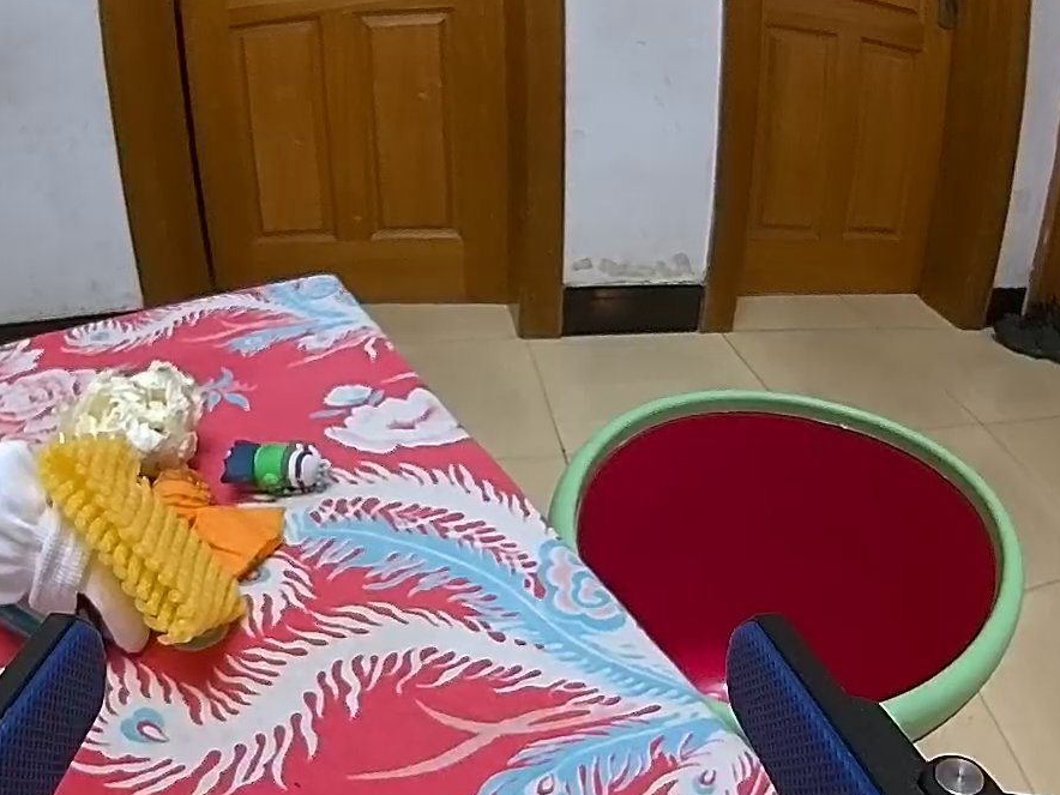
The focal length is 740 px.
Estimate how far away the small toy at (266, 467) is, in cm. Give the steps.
True size: about 4.7 cm
Edges: (224, 466), (329, 469)
Size in pixels = sqrt((329 - 224)^2 + (469 - 466)^2) = 105 px
Distance = focal length * true size / size in pixels = 740 * 4.7 / 105 = 33.1 cm
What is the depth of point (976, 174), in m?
1.577
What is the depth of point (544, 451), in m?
1.339
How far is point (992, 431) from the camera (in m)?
1.297
